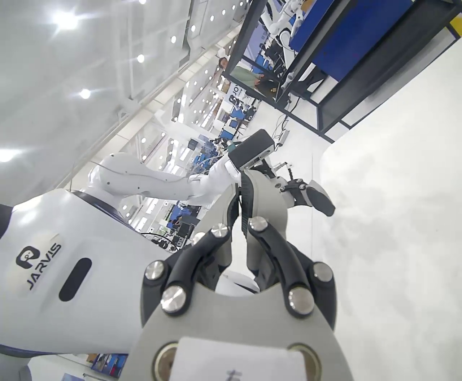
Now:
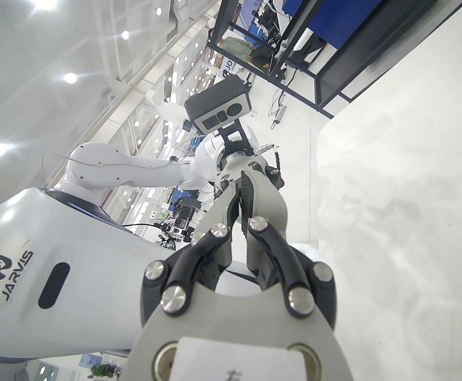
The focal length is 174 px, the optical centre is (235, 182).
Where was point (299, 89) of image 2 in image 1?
[302, 115]
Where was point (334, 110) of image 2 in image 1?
[335, 136]
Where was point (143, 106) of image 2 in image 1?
[151, 124]
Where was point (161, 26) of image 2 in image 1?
[175, 53]
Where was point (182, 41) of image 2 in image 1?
[193, 67]
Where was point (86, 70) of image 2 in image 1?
[99, 87]
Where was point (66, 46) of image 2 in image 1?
[84, 64]
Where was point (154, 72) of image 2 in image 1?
[165, 93]
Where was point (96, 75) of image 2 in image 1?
[110, 93]
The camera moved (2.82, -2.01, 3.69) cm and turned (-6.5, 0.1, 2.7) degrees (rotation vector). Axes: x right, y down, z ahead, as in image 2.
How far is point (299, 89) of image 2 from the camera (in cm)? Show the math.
In image 1: (302, 115)
Lens distortion: small
With the camera's turn undone = (302, 115) rotated by (6.5, -0.1, -2.7) degrees = (301, 88)
Parallax in x = 301 − 299 = 2 px, too small to triangulate
Estimated depth ≈ 205.0 cm
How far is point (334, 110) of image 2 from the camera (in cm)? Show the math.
In image 1: (335, 136)
Lens distortion: small
With the camera's turn undone = (335, 136) rotated by (6.5, -0.1, -2.7) degrees = (336, 109)
Parallax in x = 336 − 334 = 2 px, too small to triangulate
Estimated depth ≈ 135.3 cm
